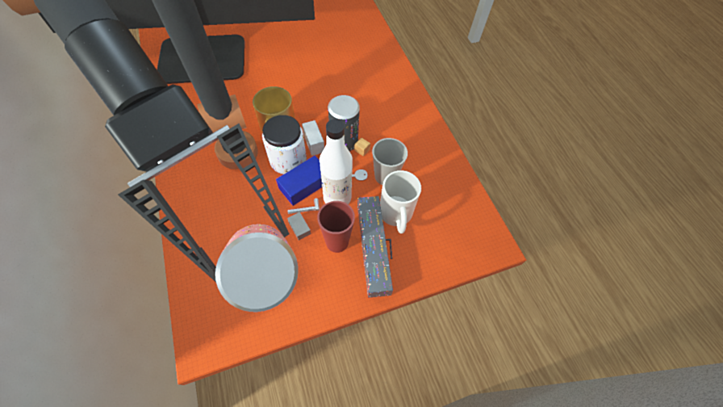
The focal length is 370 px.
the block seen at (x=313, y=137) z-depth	836 mm
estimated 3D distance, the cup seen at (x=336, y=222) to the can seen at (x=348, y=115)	220 mm
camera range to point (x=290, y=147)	758 mm
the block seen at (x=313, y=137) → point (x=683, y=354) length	1656 mm
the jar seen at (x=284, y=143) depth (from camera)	742 mm
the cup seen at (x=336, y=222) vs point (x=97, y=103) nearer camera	the cup seen at (x=336, y=222)
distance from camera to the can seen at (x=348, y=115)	767 mm
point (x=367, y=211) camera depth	758 mm
